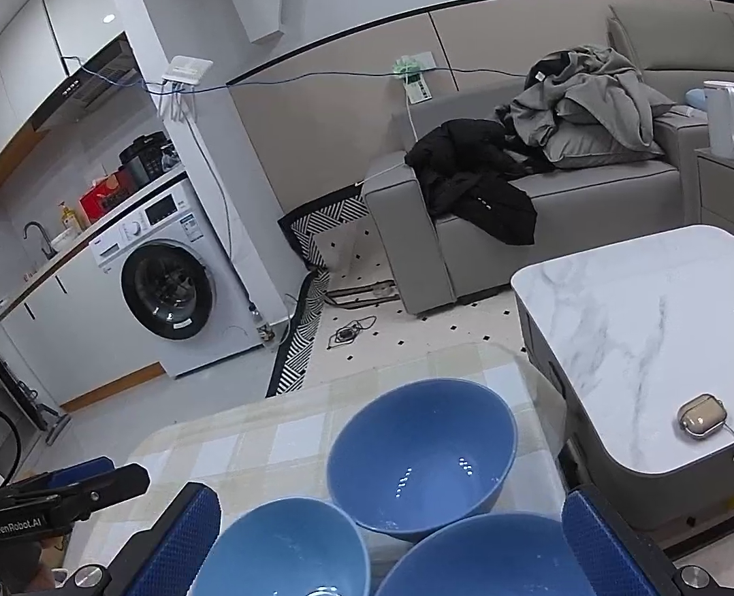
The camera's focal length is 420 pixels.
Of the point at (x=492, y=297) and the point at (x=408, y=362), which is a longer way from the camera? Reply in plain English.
From the camera's viewpoint, the farther of the point at (x=492, y=297) and the point at (x=408, y=362) is the point at (x=492, y=297).
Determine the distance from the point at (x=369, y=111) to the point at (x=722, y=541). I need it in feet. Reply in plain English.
The point at (x=369, y=111) and the point at (x=722, y=541) sit about 8.2 feet from each other.
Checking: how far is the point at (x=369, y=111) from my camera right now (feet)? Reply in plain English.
The z-distance from the camera to the point at (x=369, y=111) is 7.5 feet.
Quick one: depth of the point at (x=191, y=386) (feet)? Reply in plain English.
The point at (x=191, y=386) sits 7.2 feet from the camera.
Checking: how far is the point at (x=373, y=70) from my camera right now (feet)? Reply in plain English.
The point at (x=373, y=70) has a depth from the camera of 7.1 feet.
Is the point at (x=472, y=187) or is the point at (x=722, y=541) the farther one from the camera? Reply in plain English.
Out of the point at (x=472, y=187) and the point at (x=722, y=541), the one further from the camera is the point at (x=472, y=187).
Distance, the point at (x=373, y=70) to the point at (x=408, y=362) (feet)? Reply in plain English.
The Euclidean distance from the point at (x=373, y=70) to the point at (x=408, y=362) measures 6.8 feet.
